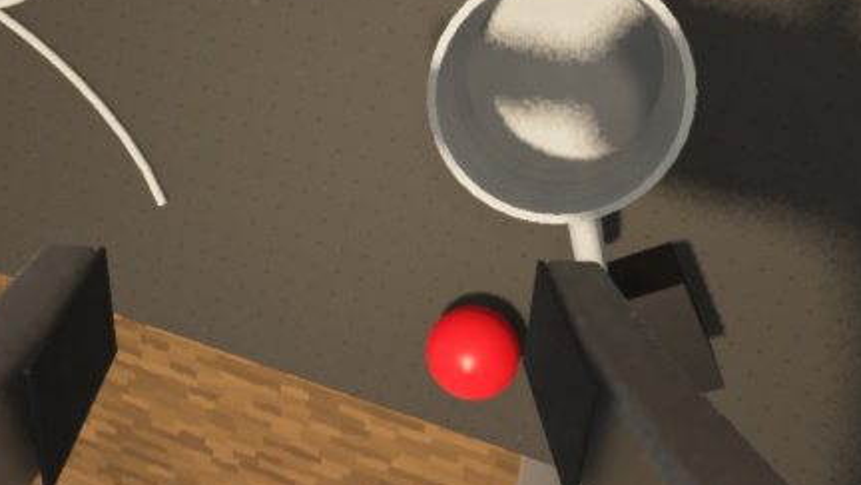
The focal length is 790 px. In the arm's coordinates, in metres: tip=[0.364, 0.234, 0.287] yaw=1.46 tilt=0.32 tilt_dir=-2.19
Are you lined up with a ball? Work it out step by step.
Ball: at (473, 352)
Going straight down, the gripper lands at: (490, 101)
Gap right in the image ~ 0.005 m, ignoring height (the point only appears left of the landing spot because of the viewpoint)
Gap up in the image ~ -0.104 m
Image right, in the arm's axes = (cos(yaw), sin(yaw)) = (cos(1.46), sin(1.46)) = (0.111, 0.994)
Image up, in the arm's axes = (-sin(yaw), cos(yaw)) = (-0.994, 0.111)
Move = gap right * image right + gap up * image up = 0.005 * (0.111, 0.994) + (-0.104) * (-0.994, 0.111) = (0.104, -0.007) m
New position = tip + move = (0.364, 0.234) + (0.104, -0.007) = (0.468, 0.227) m
Length of the move = sqrt(0.104**2 + (-0.007)**2) = 0.104 m
Lined up (within 0.02 m)? 0.104 >= 0.02, so no
